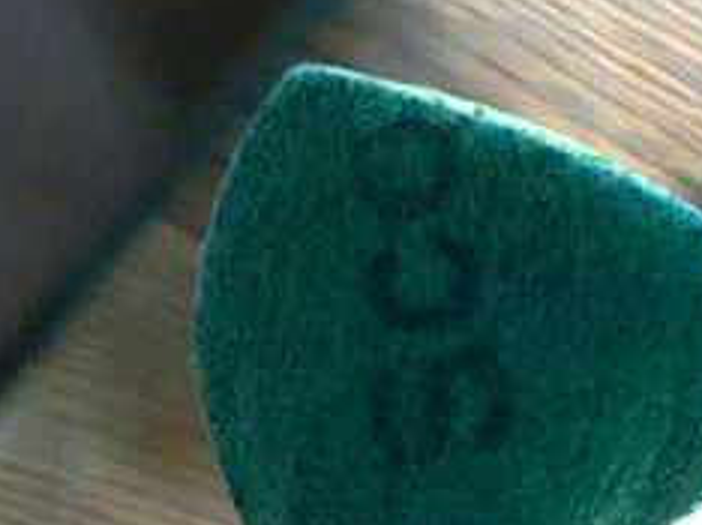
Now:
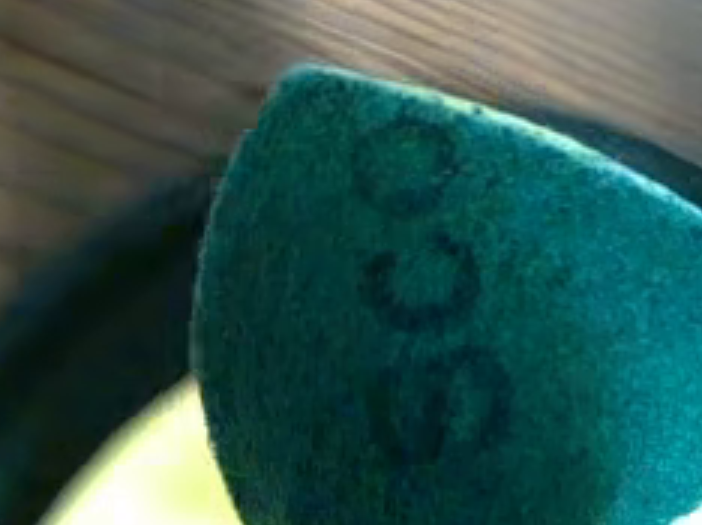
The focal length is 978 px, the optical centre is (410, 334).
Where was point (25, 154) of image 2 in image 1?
hidden
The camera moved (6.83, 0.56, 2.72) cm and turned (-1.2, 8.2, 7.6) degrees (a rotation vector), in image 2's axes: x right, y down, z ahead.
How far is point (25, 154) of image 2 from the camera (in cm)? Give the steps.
In image 1: hidden, so can't triangulate
Estimated depth ~ 21.6 cm
